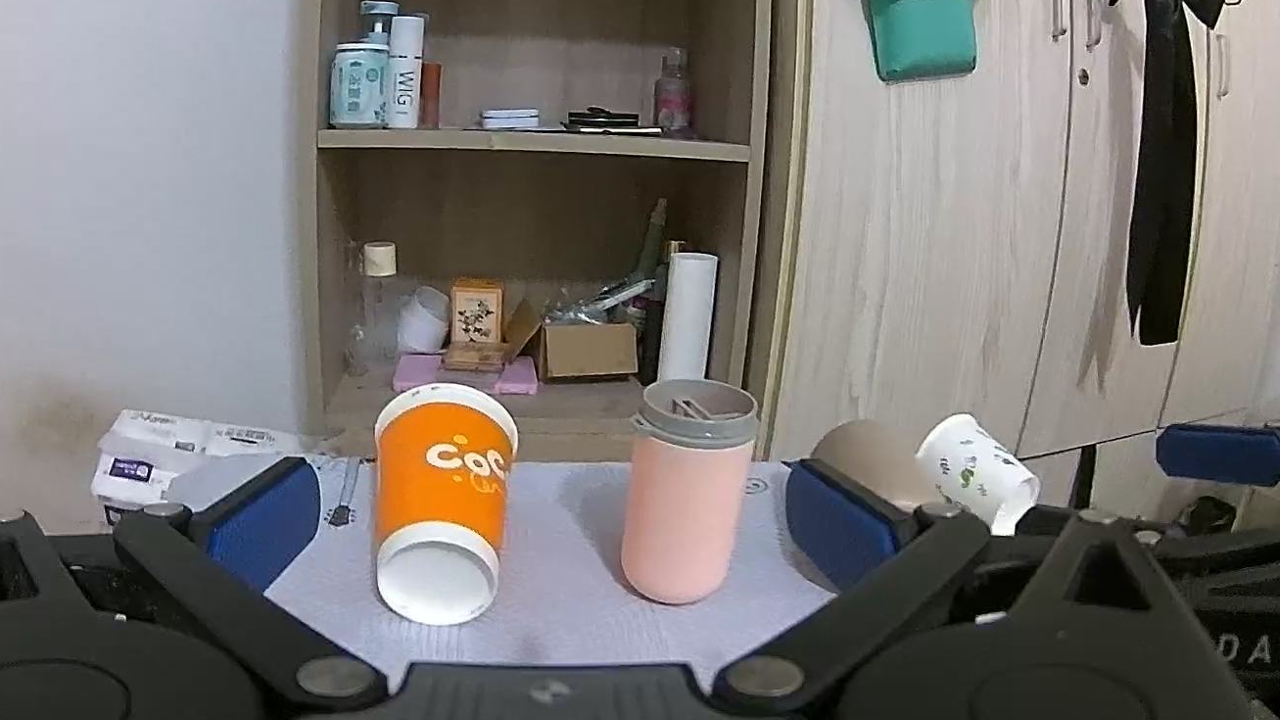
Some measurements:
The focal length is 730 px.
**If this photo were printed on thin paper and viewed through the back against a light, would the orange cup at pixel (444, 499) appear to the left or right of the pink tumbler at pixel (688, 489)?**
right

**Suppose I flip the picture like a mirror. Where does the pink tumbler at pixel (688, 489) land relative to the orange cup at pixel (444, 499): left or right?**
left

